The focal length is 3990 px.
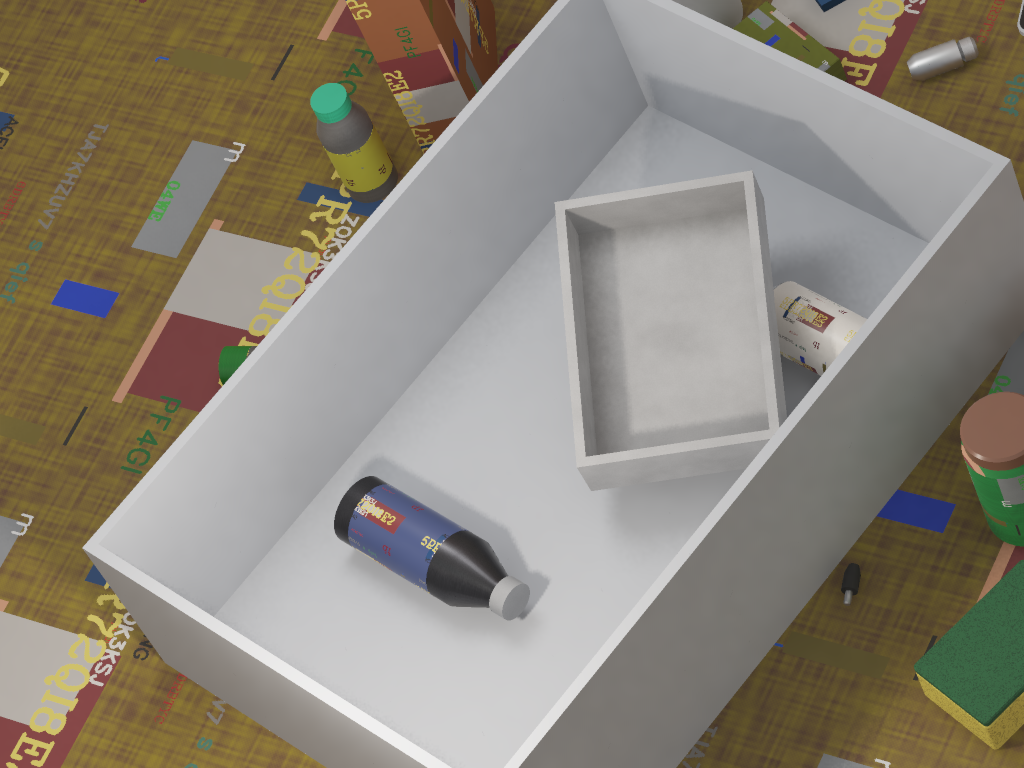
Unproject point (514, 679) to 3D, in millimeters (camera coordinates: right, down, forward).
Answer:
(2, 216, 2908)

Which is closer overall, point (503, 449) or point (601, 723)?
point (601, 723)

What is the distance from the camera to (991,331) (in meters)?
2.914

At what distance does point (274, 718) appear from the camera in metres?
2.901

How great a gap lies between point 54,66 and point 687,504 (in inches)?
30.18

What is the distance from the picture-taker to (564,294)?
2.946 metres

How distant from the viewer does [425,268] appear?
9.955ft

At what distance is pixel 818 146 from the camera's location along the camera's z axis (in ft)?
9.878

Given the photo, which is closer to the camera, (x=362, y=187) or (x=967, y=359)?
(x=967, y=359)

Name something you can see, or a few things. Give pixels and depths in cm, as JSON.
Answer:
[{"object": "bin", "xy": [670, 330], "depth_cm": 297.0}]

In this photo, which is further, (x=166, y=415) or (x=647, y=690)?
(x=166, y=415)

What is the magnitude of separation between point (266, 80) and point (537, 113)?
335mm

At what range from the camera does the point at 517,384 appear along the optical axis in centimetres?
305.5

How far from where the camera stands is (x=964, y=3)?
10.297 ft

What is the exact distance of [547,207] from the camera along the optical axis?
312.3 centimetres

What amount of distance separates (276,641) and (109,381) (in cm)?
30.8

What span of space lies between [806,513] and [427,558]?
29.3 centimetres

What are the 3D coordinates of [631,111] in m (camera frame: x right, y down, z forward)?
(0.095, -0.216, 3.155)
